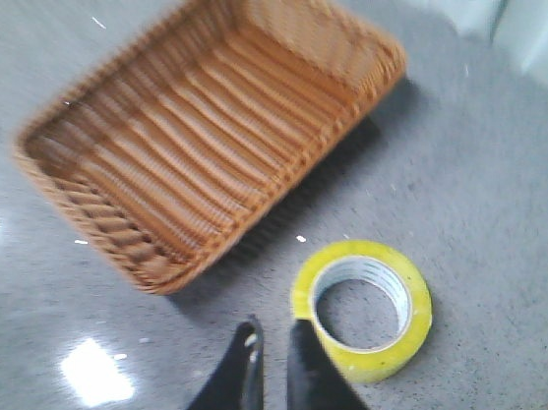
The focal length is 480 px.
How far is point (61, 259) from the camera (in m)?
0.476
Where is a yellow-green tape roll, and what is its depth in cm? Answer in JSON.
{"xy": [374, 263], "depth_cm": 40.4}
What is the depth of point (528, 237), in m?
0.441
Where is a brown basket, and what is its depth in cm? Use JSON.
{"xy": [177, 143], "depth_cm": 51.0}
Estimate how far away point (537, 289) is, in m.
0.419
